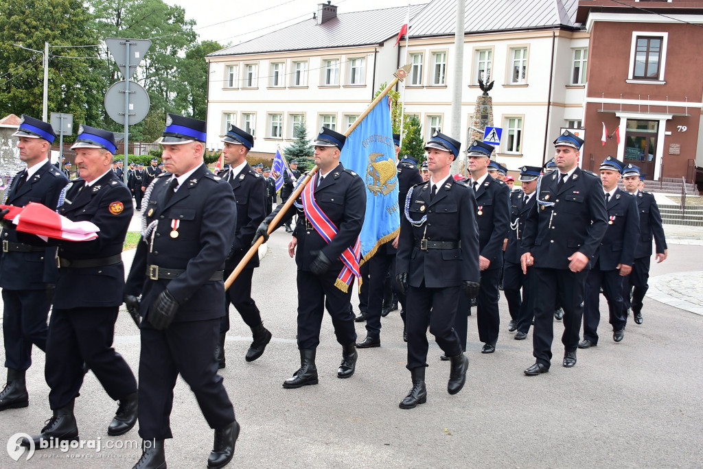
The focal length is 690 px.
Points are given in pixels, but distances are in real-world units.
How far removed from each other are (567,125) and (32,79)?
39.0 metres

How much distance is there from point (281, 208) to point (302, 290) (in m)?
0.92

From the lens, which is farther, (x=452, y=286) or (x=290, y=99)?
(x=290, y=99)

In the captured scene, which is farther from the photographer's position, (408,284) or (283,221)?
(283,221)

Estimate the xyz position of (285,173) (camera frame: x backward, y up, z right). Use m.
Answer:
(-20.94, 1.85, -2.01)

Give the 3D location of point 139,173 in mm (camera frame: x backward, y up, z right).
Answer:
(-32031, 2825, -9848)

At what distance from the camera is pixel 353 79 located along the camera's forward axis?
156ft

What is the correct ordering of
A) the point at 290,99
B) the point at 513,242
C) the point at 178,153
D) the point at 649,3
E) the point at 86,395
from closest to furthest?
the point at 178,153, the point at 86,395, the point at 513,242, the point at 649,3, the point at 290,99

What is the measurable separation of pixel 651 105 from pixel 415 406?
112 feet

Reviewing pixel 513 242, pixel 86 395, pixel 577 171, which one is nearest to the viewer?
pixel 86 395

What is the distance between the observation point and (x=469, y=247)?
5.90m

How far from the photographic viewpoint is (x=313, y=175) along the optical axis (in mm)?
6547

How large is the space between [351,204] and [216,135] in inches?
2048

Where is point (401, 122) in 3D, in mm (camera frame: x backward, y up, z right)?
(-31172, 5079, 2252)

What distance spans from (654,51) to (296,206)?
34.0m

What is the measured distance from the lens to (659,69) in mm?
35156

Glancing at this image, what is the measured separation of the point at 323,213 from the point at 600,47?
110 feet

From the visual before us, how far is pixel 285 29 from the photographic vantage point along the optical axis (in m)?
56.2

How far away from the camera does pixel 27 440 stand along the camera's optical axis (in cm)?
455

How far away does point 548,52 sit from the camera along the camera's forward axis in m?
39.6

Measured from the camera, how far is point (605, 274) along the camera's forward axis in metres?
8.66

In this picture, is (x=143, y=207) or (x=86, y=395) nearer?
(x=143, y=207)

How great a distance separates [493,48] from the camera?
41688mm
